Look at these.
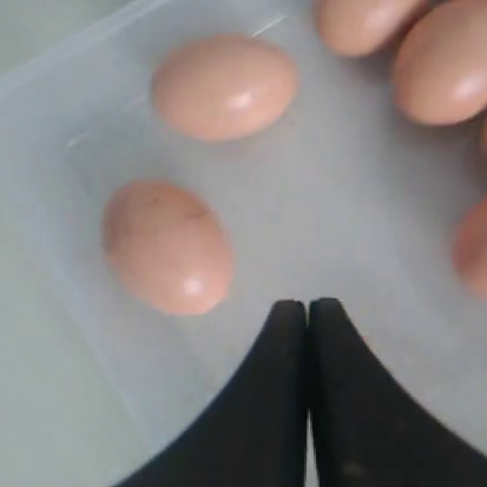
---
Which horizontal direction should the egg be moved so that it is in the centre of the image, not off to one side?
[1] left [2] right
[2]

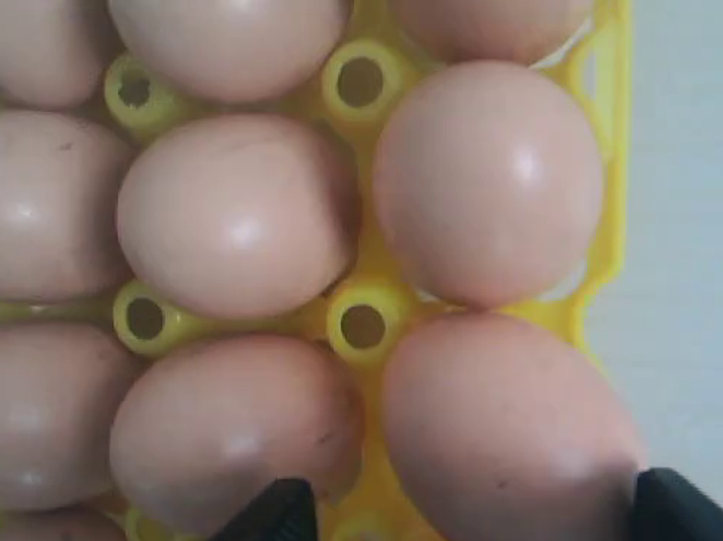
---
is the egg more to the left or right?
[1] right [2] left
[1]

